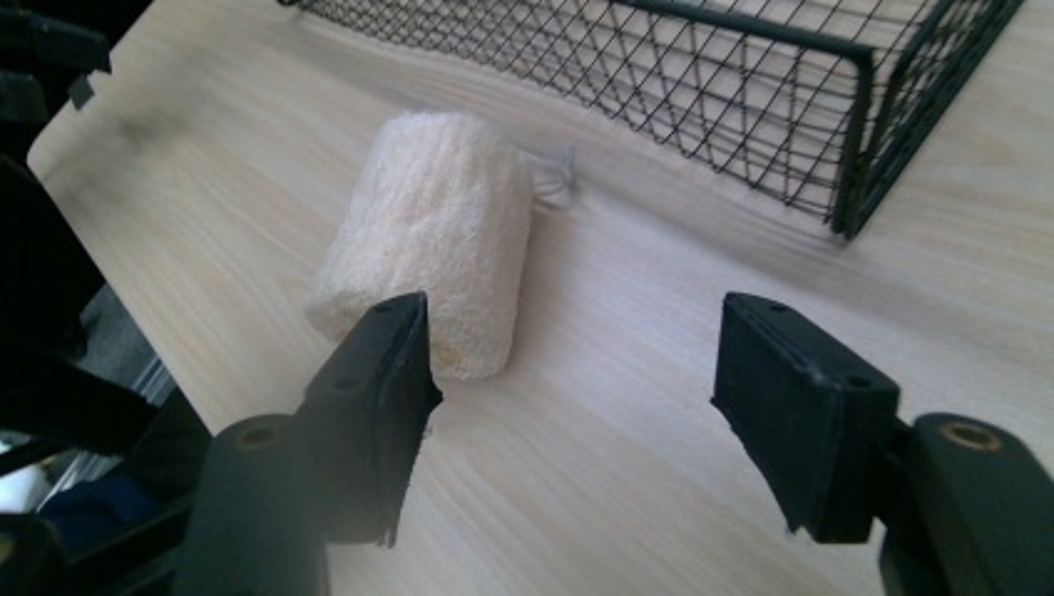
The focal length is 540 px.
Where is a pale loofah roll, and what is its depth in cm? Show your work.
Pixel: (433, 232)
Opposite edges: (350, 210), (519, 268)
Size in pixels = √((519 - 350)² + (268 - 210)²) = 179 px
Physical size ≈ 5.7 cm
Depth = focal length · physical size / size in pixels = 540 · 5.7 / 179 = 17.2 cm
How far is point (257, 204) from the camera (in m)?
0.294
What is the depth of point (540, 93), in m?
0.240
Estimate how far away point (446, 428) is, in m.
0.195
